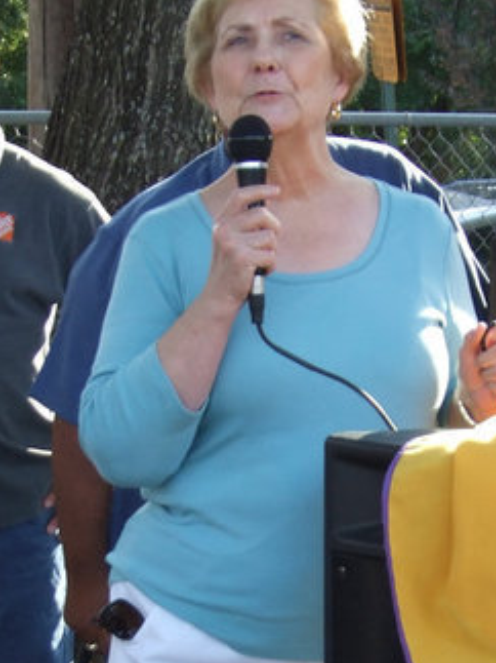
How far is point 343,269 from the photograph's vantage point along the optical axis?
2617 mm

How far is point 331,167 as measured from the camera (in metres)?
2.75

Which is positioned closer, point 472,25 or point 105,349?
point 105,349

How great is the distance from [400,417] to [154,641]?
0.46 m

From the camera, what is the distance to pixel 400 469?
6.89 ft

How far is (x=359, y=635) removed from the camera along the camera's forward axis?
2203 mm

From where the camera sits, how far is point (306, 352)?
2.55m

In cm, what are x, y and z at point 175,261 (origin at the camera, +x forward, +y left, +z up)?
(260, 10, 9)

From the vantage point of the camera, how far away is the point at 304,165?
8.88 ft

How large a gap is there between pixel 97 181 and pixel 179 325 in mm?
3001

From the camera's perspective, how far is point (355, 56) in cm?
282

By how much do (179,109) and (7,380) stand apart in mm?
1443

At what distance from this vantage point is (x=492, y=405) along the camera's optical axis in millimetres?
2598

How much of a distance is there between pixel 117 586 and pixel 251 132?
70 cm

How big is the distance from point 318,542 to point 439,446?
498mm

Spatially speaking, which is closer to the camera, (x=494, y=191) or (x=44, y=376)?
(x=44, y=376)

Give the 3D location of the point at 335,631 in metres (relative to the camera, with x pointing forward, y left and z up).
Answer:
(2.24, -0.10, -0.36)

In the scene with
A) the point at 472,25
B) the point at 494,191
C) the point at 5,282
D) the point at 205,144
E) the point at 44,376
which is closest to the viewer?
the point at 44,376

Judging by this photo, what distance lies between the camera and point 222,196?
8.70 feet

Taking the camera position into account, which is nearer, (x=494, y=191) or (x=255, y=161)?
(x=255, y=161)

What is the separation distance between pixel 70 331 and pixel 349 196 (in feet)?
2.12

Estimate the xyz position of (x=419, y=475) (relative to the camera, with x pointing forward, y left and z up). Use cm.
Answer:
(209, -19, -16)

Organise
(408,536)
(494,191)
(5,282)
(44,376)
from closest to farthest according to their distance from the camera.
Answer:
(408,536)
(44,376)
(5,282)
(494,191)
